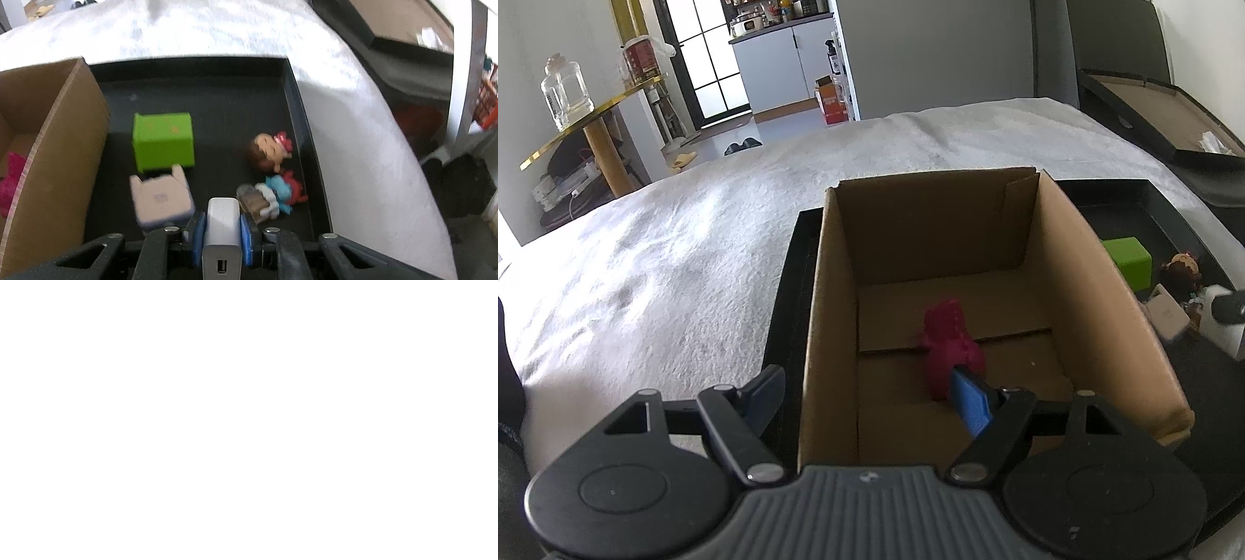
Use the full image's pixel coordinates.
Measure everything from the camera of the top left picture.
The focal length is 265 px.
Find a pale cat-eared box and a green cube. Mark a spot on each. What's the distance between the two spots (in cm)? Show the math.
Pale cat-eared box: at (161, 203), depth ≈ 16.4 cm
Green cube: at (162, 144), depth ≈ 19.2 cm
Offset in the image plane ≈ 3.9 cm
Depth offset = 19.2 - 16.4 = 2.8 cm
Straight-line distance = sqrt(offset in the image plane^2 + depth offset^2) = sqrt(3.9^2 + 2.8^2) = 4.8 cm
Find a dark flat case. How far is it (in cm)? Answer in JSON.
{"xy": [395, 10], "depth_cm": 46.4}
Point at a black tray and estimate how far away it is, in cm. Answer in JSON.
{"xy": [216, 89], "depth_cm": 28.5}
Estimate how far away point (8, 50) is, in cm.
43.4
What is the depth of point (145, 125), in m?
0.196
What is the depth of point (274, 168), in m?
0.210
